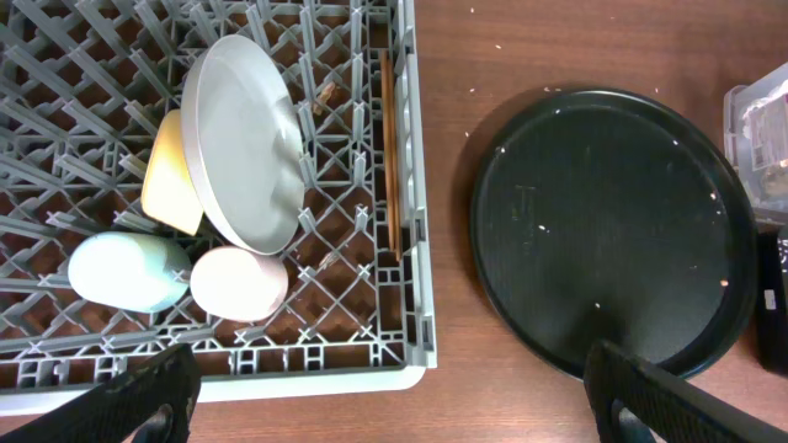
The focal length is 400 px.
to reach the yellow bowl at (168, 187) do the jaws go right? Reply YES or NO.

NO

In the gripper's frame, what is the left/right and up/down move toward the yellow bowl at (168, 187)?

left 191 mm, down 49 mm

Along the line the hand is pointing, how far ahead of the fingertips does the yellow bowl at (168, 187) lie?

around 242 mm

